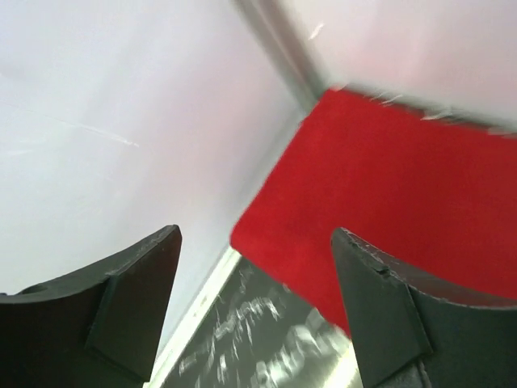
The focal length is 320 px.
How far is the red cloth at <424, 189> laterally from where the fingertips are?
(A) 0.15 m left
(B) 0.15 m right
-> B
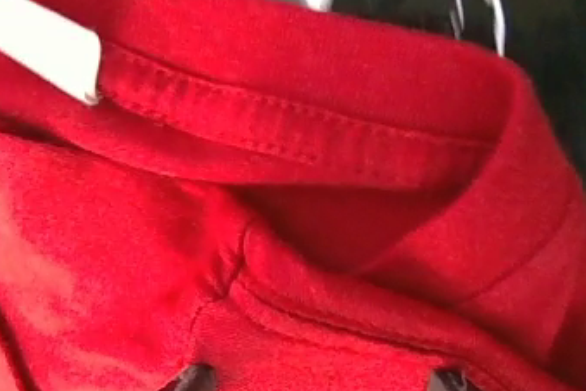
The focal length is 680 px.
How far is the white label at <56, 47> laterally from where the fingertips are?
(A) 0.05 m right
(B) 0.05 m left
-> B
